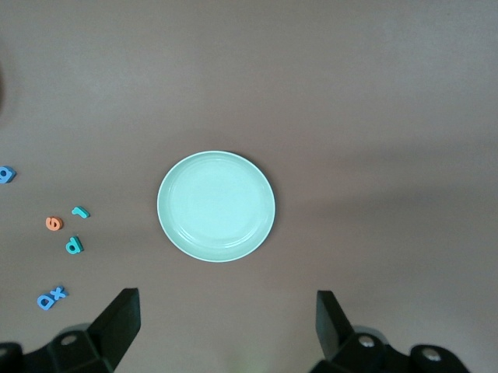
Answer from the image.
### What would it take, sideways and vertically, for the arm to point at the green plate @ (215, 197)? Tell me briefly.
It needs 4.8 cm left and 0.0 cm up.

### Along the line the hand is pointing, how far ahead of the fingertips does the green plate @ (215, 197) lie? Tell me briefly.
It's 36.5 cm.

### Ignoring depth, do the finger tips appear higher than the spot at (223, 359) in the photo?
Yes.

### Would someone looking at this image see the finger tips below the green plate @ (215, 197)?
Yes.

